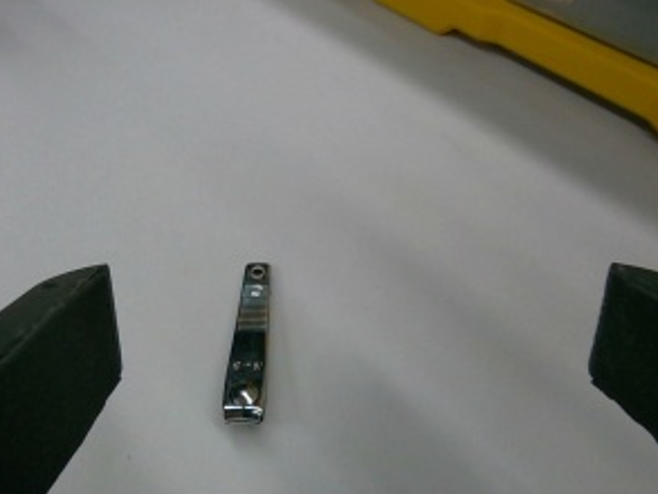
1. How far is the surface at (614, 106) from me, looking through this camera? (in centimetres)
Its depth is about 22.9 cm.
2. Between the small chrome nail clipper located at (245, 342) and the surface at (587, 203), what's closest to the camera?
The small chrome nail clipper located at (245, 342) is closest.
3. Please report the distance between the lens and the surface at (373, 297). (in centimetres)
Approximately 16.9 cm.
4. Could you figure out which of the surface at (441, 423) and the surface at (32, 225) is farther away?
The surface at (32, 225).
